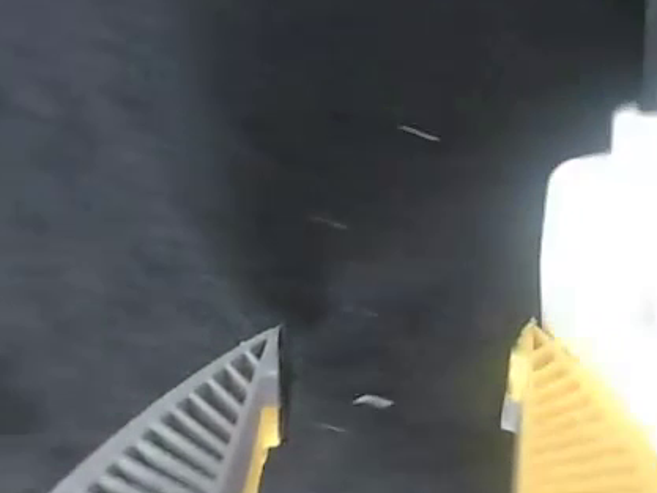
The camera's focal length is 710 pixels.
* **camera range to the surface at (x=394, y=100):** 114 mm.
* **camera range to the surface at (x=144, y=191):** 121 mm.
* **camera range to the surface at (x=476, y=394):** 140 mm.
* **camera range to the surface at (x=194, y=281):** 128 mm.
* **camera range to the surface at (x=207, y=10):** 108 mm.
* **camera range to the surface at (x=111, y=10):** 108 mm.
